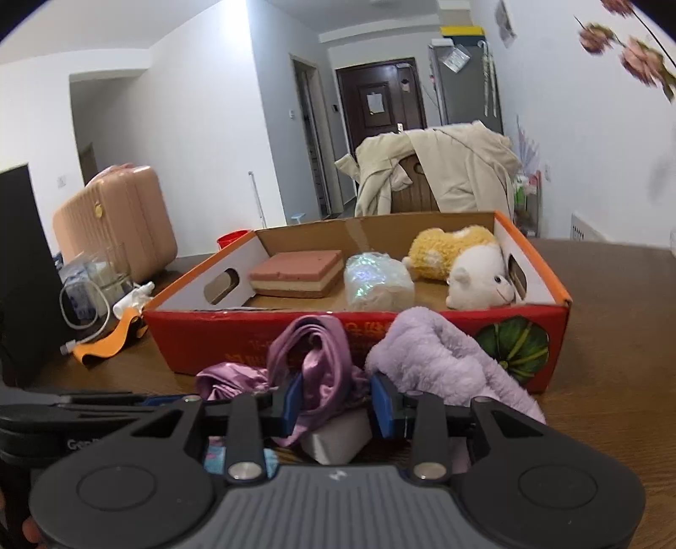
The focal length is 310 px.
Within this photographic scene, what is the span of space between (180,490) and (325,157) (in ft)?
13.721

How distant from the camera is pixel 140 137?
266.8 centimetres

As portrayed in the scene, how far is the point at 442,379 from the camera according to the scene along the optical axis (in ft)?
0.365

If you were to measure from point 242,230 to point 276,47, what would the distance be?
197.8cm

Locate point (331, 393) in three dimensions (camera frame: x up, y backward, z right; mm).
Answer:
(-40, -140, -4)

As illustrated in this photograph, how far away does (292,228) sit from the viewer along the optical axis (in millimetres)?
411

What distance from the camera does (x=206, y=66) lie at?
2.103 meters

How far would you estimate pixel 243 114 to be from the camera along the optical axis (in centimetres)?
231.2

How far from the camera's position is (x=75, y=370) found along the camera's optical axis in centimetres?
30.4

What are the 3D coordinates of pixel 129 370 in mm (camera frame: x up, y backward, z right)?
(-72, -287, -236)

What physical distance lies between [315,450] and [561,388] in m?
0.172

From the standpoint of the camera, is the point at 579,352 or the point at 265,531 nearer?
the point at 265,531

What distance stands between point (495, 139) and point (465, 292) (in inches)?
30.68

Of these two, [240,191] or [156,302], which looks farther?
[240,191]

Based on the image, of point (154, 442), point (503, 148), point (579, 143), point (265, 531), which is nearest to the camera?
point (265, 531)

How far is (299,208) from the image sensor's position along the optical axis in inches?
119.41

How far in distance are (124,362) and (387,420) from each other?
1.128 ft

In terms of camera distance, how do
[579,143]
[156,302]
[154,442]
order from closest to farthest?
1. [154,442]
2. [156,302]
3. [579,143]

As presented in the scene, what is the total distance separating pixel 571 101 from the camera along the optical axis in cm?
78.7

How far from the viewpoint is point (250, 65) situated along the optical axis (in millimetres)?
2046

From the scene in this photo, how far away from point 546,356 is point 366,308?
14.6 centimetres

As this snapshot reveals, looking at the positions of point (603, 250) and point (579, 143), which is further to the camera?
point (579, 143)

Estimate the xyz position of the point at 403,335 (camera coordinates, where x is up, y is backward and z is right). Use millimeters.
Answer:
(-13, -128, 26)
